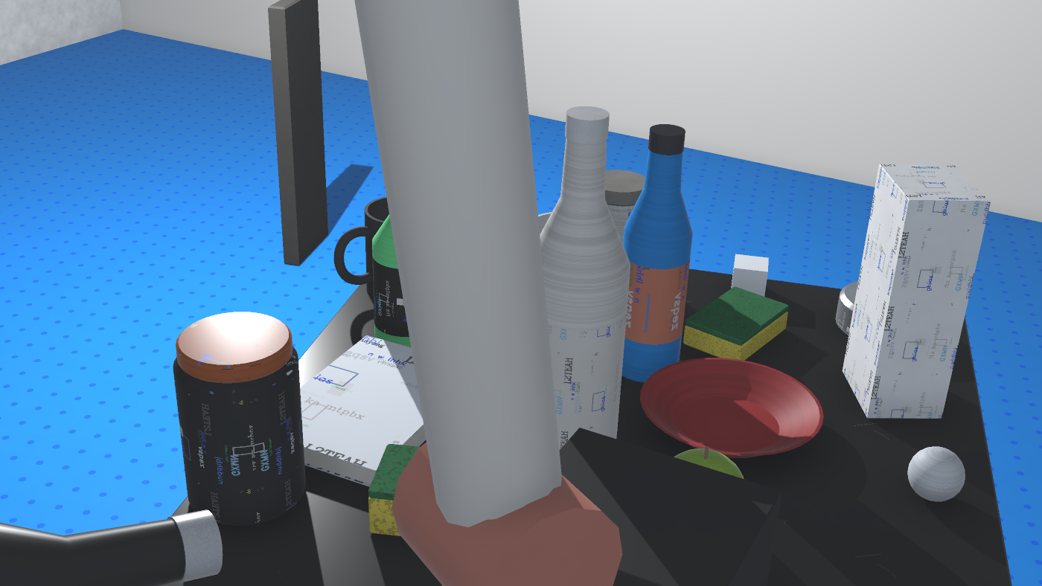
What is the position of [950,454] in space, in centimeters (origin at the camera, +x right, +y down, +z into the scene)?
(33.3, 12.5, 94.3)

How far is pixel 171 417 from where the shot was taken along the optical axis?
232.2 cm

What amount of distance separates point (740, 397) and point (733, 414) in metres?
0.03

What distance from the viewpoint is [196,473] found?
886 millimetres

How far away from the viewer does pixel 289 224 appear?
286.9cm

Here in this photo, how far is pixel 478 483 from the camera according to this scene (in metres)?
0.60

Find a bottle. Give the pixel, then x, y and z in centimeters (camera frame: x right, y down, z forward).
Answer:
[657, 259], at (11.8, -2.9, 104.7)

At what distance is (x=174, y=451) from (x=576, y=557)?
5.679 feet

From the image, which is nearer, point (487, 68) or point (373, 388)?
point (487, 68)

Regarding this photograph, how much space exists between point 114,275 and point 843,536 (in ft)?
7.47

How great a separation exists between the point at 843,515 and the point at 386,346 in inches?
16.88

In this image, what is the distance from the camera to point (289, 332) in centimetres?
88.5

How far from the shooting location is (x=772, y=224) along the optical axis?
10.591ft

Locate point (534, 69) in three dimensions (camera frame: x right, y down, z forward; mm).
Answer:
(42, -715, 3888)

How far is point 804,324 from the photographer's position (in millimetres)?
1213

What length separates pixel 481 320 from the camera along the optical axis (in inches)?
21.78

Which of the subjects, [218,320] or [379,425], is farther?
[379,425]

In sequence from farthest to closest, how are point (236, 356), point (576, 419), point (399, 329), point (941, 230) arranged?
point (399, 329) → point (941, 230) → point (576, 419) → point (236, 356)

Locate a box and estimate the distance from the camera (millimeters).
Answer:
[913,289], 1005 millimeters
